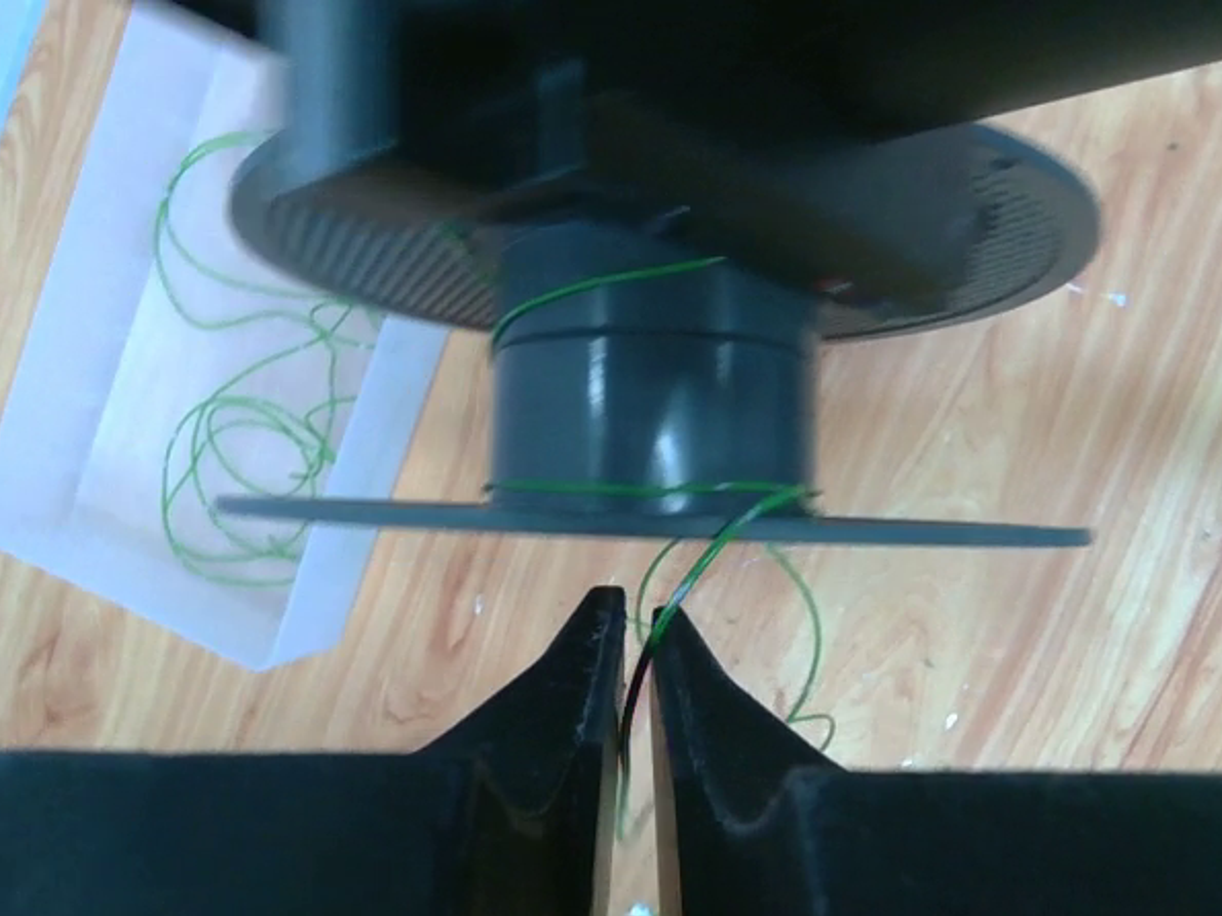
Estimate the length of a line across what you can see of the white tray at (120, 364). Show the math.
Physical size ≈ 18.3 cm
Edges: (46, 285), (418, 409)
Size in pixels = √((418 - 46)² + (409 - 285)²) = 392 px
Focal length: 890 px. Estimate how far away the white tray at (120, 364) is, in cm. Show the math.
Depth = focal length · physical size / size in pixels = 890 · 18.3 / 392 = 41.5 cm
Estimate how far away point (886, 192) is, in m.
0.083
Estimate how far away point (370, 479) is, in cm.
40.5
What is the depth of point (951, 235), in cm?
9.7
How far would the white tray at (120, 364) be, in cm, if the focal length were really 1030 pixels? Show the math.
Depth = focal length · physical size / size in pixels = 1030 · 18.3 / 392 = 48.1 cm
